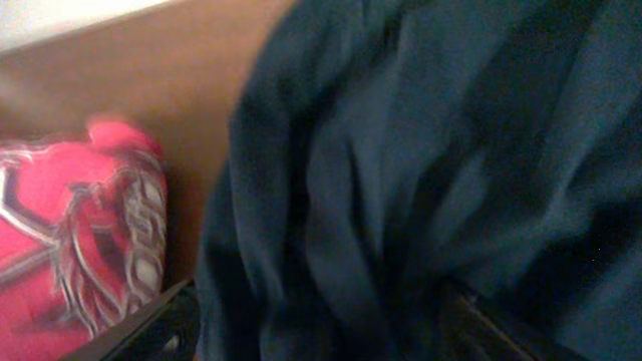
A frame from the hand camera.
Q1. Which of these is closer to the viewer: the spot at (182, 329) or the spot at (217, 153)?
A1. the spot at (182, 329)

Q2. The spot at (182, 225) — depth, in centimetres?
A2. around 22.2 centimeters

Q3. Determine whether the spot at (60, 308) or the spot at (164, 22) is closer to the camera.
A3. the spot at (60, 308)

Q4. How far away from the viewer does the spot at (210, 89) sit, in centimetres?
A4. around 26.5 centimeters

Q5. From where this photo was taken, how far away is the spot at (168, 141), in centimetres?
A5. around 25.9 centimeters

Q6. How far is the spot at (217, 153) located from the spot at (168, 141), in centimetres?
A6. around 5.4 centimeters

